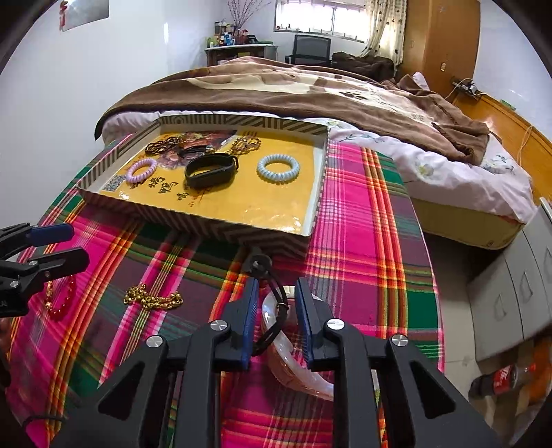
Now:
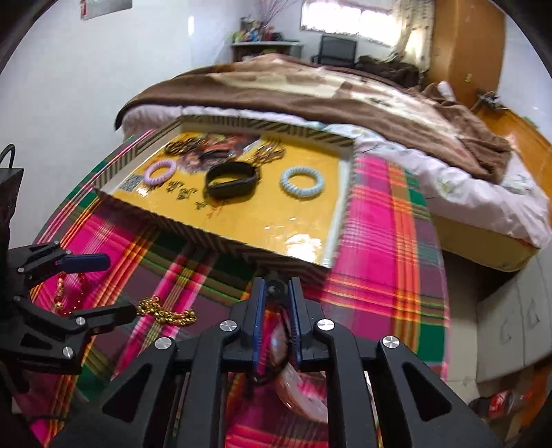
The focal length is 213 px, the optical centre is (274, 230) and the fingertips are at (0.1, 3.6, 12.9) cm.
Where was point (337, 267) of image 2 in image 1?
[317, 242]
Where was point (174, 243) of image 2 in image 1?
[158, 233]
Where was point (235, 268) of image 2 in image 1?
[219, 251]
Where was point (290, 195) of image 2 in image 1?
[268, 180]
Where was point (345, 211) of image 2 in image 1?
[321, 191]
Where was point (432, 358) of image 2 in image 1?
[425, 325]
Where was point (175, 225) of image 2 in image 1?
[158, 213]
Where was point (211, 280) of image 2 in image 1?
[195, 263]
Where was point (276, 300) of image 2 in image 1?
[261, 276]
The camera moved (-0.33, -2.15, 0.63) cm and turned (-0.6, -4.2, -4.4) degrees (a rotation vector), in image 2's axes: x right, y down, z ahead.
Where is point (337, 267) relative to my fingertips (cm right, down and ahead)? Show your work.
In image 1: (317, 242)
Lens distortion: too large to triangulate
Depth ≈ 18.7 cm
Right of the camera ≈ 5.8 cm
Down from the camera ≈ 3.4 cm
Offset = (right, down, depth) - fingertips = (5.8, 3.4, 18.7) - (0.1, 3.6, 12.9) = (5.7, -0.2, 5.8) cm
Would the fingertips close on that exact spot? no
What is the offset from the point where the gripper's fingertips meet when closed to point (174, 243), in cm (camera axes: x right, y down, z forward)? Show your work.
In image 1: (158, 233)
Lens distortion: too large to triangulate
Depth ≈ 20.0 cm
Right of the camera ≈ -10.2 cm
Down from the camera ≈ 1.2 cm
Offset = (right, down, depth) - fingertips = (-10.2, 1.2, 20.0) - (0.1, 3.6, 12.9) = (-10.3, -2.4, 7.1) cm
Would the fingertips close on that exact spot? no
